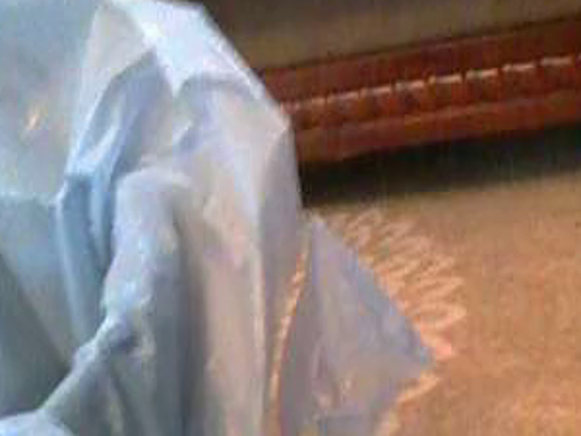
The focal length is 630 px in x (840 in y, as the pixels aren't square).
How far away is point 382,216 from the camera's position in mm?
794

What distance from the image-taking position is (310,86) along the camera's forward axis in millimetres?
740

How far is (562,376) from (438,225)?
26.8 centimetres

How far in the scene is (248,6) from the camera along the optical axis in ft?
2.418

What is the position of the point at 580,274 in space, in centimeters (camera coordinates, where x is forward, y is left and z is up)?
(59.1, -28.8, -4.1)

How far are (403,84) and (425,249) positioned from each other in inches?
5.49

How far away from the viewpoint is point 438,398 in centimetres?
51.7

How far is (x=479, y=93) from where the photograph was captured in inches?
26.66

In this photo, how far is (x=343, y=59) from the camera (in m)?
0.725

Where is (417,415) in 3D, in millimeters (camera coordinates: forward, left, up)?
(512, -106, -124)

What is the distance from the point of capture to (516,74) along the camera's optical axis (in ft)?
2.170

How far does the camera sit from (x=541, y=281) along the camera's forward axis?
59.8 centimetres

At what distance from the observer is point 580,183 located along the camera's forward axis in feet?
2.363

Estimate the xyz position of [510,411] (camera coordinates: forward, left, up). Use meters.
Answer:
(0.481, -0.177, -0.117)

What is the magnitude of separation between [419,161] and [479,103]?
206mm

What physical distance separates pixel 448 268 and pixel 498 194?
5.39 inches
